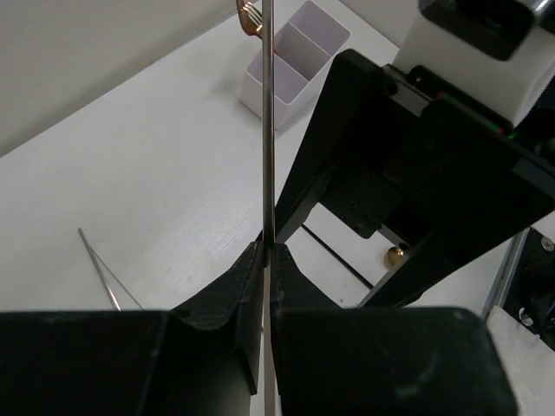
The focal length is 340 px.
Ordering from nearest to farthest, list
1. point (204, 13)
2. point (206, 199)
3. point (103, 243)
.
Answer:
point (103, 243)
point (206, 199)
point (204, 13)

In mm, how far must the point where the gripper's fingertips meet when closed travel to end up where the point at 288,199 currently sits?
33

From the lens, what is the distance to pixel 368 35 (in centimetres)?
76.0

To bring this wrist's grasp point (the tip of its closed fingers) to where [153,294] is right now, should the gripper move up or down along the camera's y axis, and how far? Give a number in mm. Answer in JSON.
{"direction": "down", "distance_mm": 91}

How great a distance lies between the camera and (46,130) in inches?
19.14

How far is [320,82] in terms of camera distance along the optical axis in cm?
59.3

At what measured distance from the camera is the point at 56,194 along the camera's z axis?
45.8cm

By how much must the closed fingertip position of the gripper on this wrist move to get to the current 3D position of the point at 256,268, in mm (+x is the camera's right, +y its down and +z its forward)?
(-2, 2, -37)

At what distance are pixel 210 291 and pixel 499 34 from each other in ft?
0.420

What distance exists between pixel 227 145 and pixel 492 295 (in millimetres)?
520

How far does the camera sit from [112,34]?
0.485m

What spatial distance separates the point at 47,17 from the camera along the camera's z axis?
0.389 m

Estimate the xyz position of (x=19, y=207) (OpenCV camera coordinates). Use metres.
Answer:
(-0.341, -0.007, 0.440)

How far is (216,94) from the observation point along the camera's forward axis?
0.589 meters

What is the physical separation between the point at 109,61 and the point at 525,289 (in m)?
0.792

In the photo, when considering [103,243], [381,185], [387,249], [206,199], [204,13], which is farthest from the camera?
[204,13]

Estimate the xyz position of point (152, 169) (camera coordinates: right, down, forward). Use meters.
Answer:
(-0.192, -0.065, 0.508)

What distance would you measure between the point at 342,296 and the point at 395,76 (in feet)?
1.350

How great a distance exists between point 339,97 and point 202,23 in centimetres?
60.4

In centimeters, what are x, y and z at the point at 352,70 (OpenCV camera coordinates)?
(3.1, -6.1, 14.4)

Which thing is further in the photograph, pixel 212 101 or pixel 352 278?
pixel 212 101

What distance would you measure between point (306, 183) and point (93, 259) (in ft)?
1.252

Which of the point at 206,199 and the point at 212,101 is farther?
the point at 212,101

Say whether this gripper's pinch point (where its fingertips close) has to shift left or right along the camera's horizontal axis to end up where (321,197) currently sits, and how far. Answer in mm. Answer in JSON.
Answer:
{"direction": "right", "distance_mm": 31}

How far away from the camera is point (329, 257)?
1.734 ft

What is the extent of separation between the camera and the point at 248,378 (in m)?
0.085

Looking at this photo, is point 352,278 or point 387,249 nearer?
point 352,278
